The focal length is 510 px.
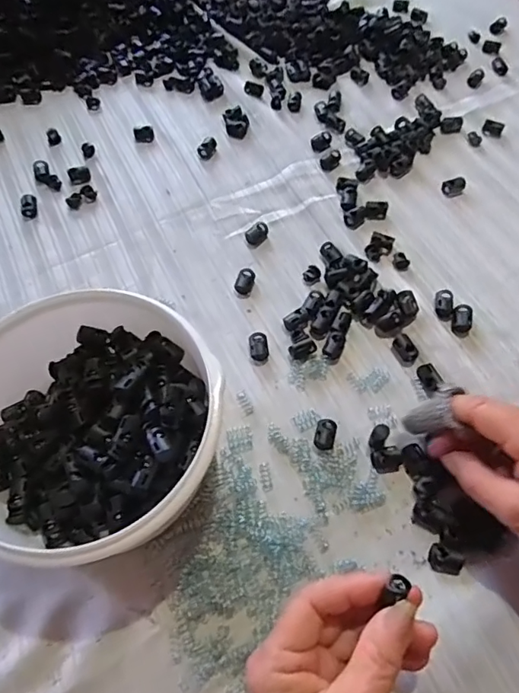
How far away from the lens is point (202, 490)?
338 millimetres

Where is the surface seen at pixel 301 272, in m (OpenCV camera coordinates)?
(0.035, -0.062, 0.427)

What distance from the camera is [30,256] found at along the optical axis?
0.438 metres

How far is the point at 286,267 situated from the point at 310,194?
81mm

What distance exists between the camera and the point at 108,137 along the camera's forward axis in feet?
1.665

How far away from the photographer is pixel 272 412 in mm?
368

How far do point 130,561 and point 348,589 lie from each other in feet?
0.462

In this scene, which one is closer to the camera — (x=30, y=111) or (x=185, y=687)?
(x=185, y=687)

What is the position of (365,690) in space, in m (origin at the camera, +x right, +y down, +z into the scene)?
(0.048, 0.154, 0.229)

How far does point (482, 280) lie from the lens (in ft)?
1.369

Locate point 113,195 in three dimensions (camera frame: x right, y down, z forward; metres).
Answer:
(-0.134, -0.139, 0.470)

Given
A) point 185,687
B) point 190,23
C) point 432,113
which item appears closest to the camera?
point 185,687

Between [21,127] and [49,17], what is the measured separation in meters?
0.148

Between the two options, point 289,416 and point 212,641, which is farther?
point 289,416

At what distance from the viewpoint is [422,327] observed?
0.392 metres

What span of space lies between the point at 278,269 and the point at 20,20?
1.346 ft

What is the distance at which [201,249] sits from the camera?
440mm

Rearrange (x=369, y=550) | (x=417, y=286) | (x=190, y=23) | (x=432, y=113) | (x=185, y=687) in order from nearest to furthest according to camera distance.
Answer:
(x=185, y=687), (x=369, y=550), (x=417, y=286), (x=432, y=113), (x=190, y=23)

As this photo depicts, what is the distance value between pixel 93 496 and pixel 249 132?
14.83 inches

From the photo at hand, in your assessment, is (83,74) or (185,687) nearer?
(185,687)

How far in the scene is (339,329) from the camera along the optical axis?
0.392 metres

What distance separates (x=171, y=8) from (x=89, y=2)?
93mm

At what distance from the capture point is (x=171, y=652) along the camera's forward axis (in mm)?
297
